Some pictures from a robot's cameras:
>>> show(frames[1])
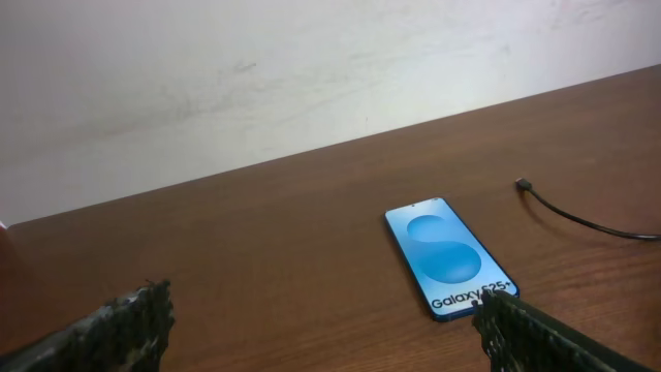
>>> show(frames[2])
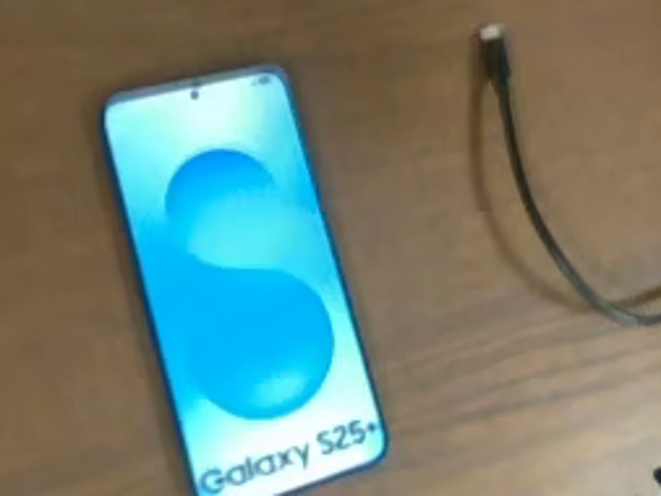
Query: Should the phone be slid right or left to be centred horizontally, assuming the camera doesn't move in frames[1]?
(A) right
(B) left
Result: B
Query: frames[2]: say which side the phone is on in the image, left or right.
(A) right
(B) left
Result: B
